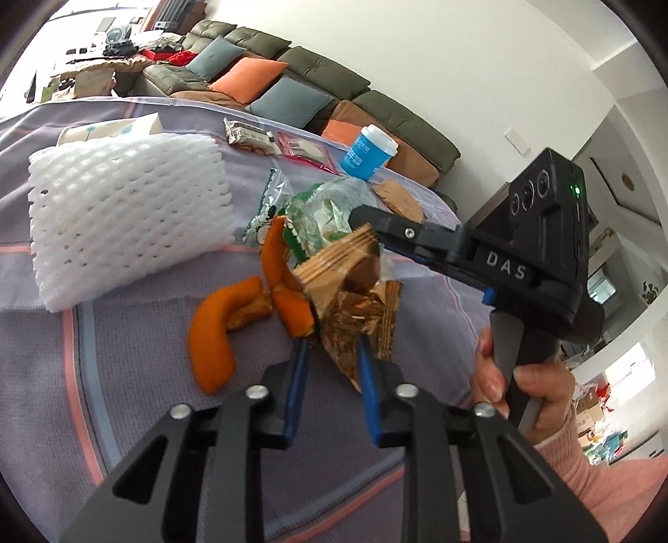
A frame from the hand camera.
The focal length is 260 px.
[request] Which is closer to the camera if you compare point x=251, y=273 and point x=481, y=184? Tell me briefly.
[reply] Pretty sure it's point x=251, y=273.
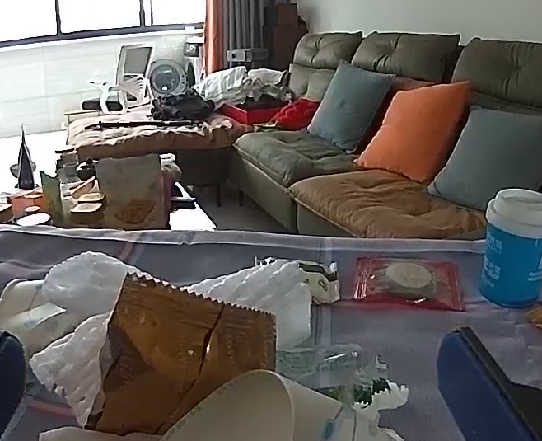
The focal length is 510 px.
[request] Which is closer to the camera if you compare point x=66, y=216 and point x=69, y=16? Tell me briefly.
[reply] Pretty sure it's point x=66, y=216.
